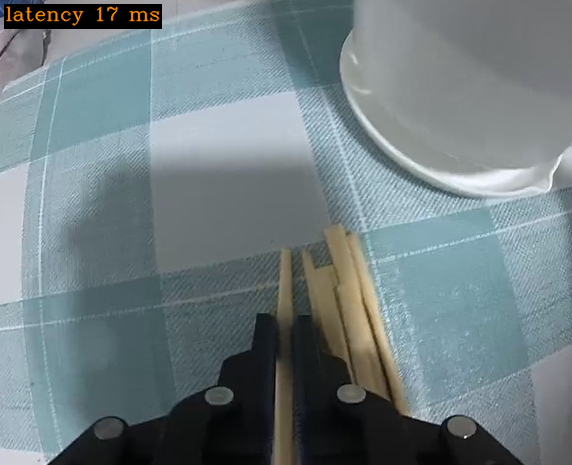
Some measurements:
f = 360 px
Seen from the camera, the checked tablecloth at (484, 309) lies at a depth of 12.4 cm.
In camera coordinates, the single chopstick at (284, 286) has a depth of 12.9 cm.
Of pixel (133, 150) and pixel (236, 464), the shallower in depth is pixel (236, 464).
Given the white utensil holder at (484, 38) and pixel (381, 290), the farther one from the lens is pixel (381, 290).
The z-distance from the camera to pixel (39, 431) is 11.1 cm.
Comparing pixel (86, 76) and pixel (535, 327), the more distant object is pixel (86, 76).
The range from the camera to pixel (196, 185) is 14.4 cm.
